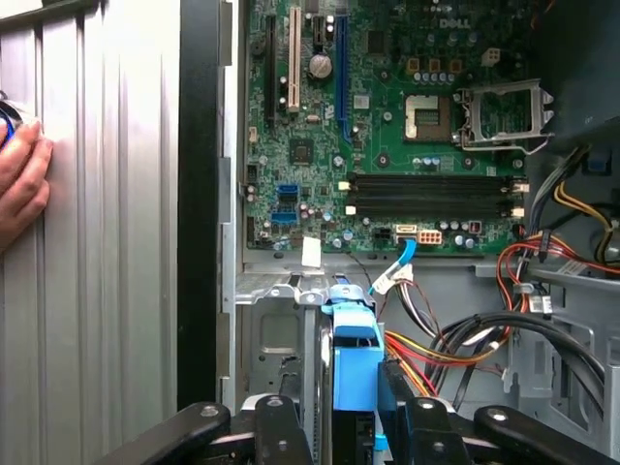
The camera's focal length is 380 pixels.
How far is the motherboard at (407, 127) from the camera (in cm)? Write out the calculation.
True span ≈ 24.4 cm
Edges: (247, 127), (540, 127)
Span in pixels = 540 − 247 = 293 px
Distance from the camera = focal length × true span ÷ span in pixels = 380 × 24.4 ÷ 293 = 31.6 cm
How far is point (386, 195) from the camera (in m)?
0.332
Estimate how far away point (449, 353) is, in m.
0.290
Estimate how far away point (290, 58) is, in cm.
32.8
